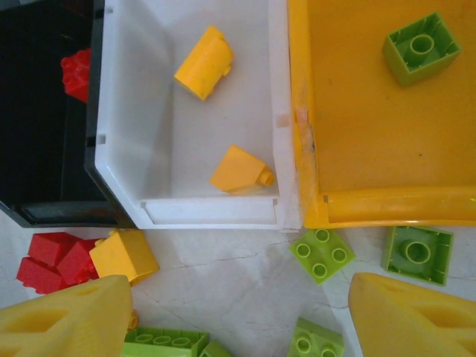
| finger-to-green brick @ (424, 47) gap | 19.5 centimeters. |
| the yellow brick @ (240, 172) distance from fingertips | 11.4 centimeters. |
| left-right and up-down from the tool axis to the orange bin @ (385, 152) | Right: 10.3 centimeters, up: 0.0 centimeters. |
| the white bin @ (162, 139) lateral displacement from the jaws | Left: 6.1 centimeters. |
| camera range to the white bin @ (162, 139) | 24.0 centimeters. |
